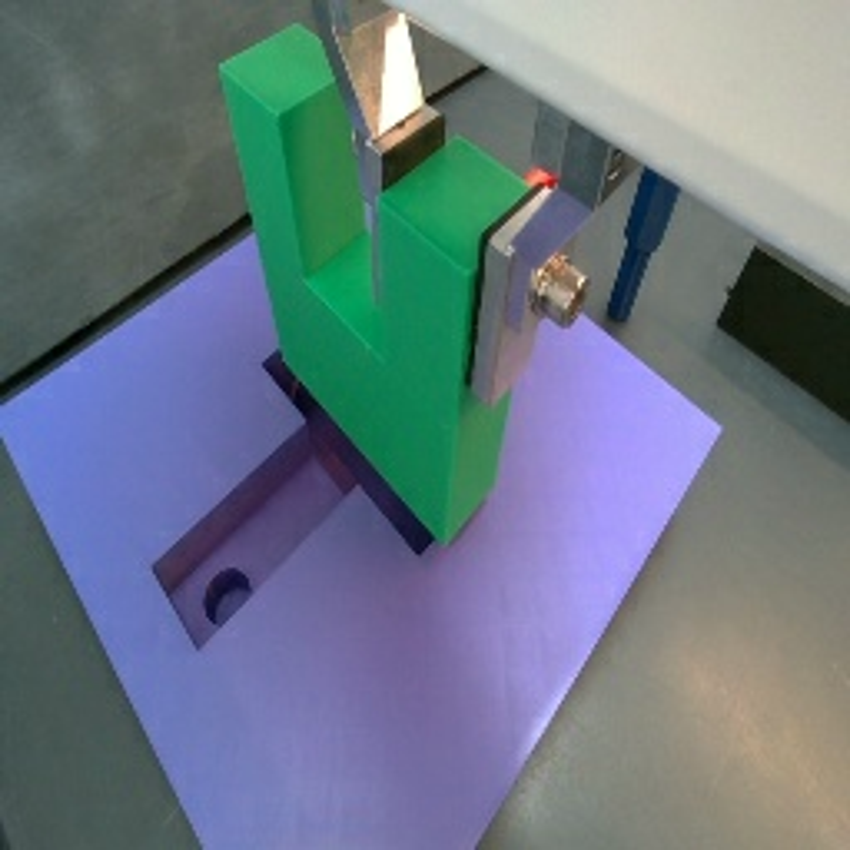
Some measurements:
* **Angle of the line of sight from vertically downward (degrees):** 38
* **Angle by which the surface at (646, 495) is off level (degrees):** 1
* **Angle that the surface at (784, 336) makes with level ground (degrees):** 88
